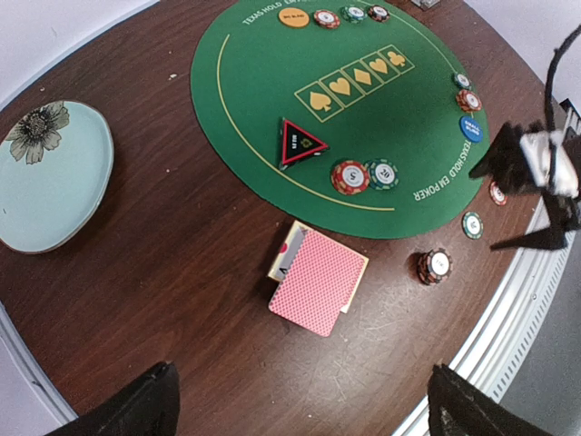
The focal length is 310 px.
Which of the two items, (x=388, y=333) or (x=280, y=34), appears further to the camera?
(x=280, y=34)

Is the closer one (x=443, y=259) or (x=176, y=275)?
(x=176, y=275)

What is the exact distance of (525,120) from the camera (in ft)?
1.60

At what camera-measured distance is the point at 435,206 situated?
38.0 cm

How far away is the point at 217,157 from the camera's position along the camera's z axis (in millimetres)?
339

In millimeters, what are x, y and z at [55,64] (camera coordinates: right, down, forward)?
(-376, -253, 324)

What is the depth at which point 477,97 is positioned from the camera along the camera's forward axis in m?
0.44

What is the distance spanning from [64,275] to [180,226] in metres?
0.15

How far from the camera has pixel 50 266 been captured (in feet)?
0.89

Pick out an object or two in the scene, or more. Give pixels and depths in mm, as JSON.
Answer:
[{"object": "orange disc", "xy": [293, 16], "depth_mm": 413}, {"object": "green chip", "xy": [382, 173], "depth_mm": 367}, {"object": "pink-backed cards", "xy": [319, 282], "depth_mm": 292}, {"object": "red chip", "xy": [349, 177], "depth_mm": 348}, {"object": "triangle marker", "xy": [302, 143], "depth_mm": 350}]

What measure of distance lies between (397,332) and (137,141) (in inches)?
15.16

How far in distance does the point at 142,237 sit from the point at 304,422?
0.27 m

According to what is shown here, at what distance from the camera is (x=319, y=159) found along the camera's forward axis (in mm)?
361

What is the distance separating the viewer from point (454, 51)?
1.594 ft

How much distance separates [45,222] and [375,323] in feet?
1.32

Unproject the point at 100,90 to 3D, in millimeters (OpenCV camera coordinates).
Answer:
(-270, -187, 328)

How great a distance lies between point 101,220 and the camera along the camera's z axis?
11.64 inches

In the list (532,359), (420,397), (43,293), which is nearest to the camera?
(43,293)
